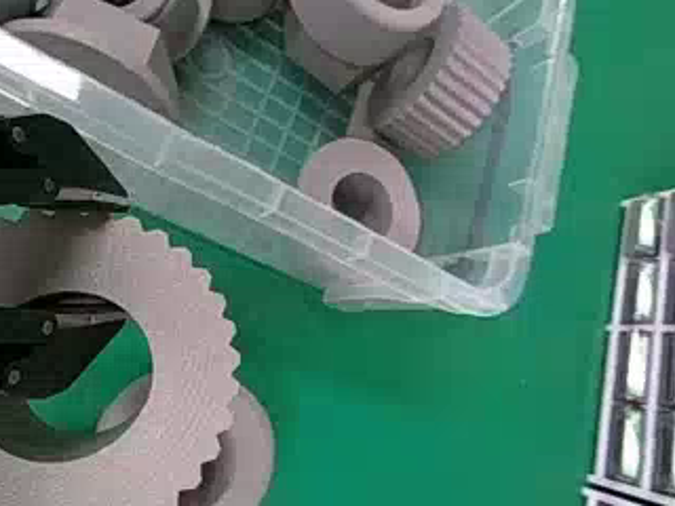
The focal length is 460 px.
Give me the depth of the point at (302, 89). Answer in cm. Number only.
=> 36.6
The point at (473, 22) is it farther from camera than the point at (262, 456)? Return a boolean.
=> True
the depth at the point at (306, 180)? Answer in cm. Number only.
=> 29.9
does the camera sit more than 6cm from the point at (136, 279)
Return a boolean.
=> True
How far is the point at (368, 182) located from the point at (473, 22)? Answer in cm. Number only.
=> 13.2
The point at (368, 182) — depth? Answer in cm. Number only.
=> 33.2
What's the spatial distance between the point at (302, 89) and the point at (330, 87)? Answer in cm. Number only.
=> 2.2
